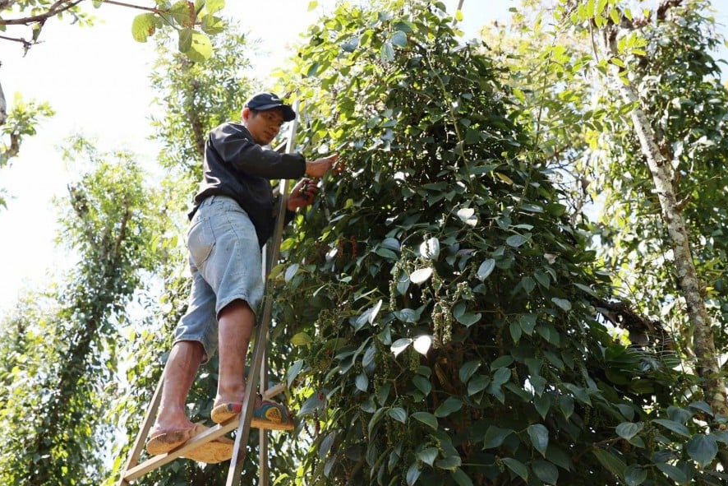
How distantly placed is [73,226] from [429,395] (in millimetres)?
8594

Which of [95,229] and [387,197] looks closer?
[387,197]

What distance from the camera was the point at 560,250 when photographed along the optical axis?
2.24 meters

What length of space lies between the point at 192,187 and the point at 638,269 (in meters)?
4.53

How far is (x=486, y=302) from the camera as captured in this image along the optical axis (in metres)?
2.13

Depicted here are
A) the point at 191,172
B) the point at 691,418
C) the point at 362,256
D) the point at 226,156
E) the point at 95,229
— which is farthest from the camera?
the point at 95,229

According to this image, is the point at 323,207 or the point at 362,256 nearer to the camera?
the point at 362,256

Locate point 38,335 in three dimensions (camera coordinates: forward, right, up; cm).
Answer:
(881, -396, -112)

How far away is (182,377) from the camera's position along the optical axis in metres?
2.47

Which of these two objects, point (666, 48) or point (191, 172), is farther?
point (191, 172)

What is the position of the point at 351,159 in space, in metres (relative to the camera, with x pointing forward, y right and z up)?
(2.55, -0.05, 0.29)

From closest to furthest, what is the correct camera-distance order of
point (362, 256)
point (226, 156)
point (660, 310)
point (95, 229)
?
point (362, 256), point (226, 156), point (660, 310), point (95, 229)

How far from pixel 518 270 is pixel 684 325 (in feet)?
7.02

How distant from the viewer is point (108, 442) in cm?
948

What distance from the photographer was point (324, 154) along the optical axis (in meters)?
2.79

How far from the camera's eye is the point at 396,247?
7.21 ft

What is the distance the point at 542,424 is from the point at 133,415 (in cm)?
359

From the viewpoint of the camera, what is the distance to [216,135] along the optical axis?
2734 millimetres

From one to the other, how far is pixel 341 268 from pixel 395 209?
269 mm

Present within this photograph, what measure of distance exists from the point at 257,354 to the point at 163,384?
0.44 meters

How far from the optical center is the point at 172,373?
2.47 meters

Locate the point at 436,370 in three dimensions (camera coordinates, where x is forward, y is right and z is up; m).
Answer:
(2.06, 0.20, -0.35)

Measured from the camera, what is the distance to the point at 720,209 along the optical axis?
15.8 feet
